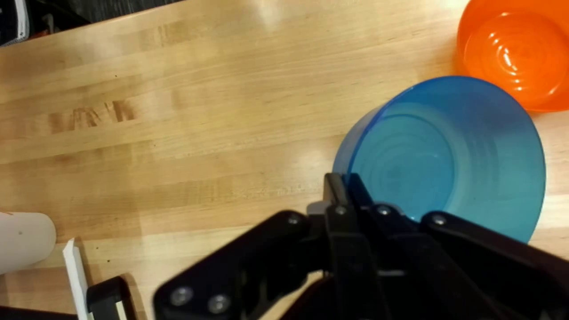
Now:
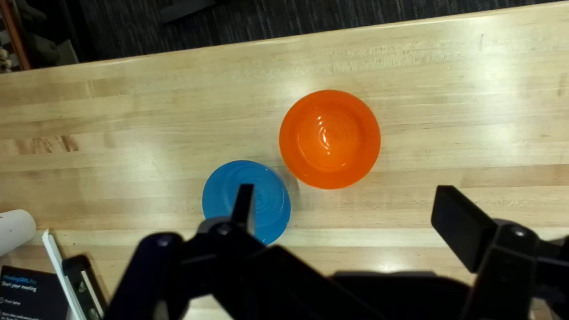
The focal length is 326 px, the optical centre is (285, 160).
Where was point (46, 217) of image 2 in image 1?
[74, 221]
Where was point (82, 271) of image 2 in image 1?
[118, 302]
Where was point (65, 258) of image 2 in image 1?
[91, 284]
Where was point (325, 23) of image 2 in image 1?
hidden
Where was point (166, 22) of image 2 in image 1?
hidden
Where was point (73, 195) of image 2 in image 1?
[118, 184]
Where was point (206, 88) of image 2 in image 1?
[321, 13]
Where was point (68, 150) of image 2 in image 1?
[120, 120]
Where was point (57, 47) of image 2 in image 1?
hidden
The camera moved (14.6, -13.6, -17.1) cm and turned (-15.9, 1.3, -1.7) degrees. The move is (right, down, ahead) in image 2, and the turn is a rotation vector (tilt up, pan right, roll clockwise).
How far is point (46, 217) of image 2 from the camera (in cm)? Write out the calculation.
Match in image 1: (74, 221)
Lens distortion: small
Without the rotation = (74, 221) rotated by (15.9, -1.3, 1.7) degrees = (65, 124)
Parallax in y = 124 − 217 = -93 px
Pixels from centre = 124 − 160 = -36 px
Depth = (focal length × move down − pixels from centre × move ahead) ÷ parallax = (326 × (-13.6) − (-36) × (-17.1)) ÷ (-93) = (-4433.6 − 615.6) ÷ (-93) = -5049.2 ÷ (-93) = 54.3 cm
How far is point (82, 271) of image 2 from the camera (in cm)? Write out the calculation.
Match in image 1: (118, 302)
Lens distortion: small
Without the rotation = (118, 302) rotated by (15.9, -1.3, 1.7) degrees = (119, 200)
Parallax in y = 200 − 271 = -71 px
Pixels from centre = 200 − 160 = 40 px
Depth = (focal length × move down − pixels from centre × move ahead) ÷ parallax = (326 × (-13.6) − 40 × (-17.1)) ÷ (-71) = (-4433.6 − (-684)) ÷ (-71) = -3749.6 ÷ (-71) = 52.8 cm
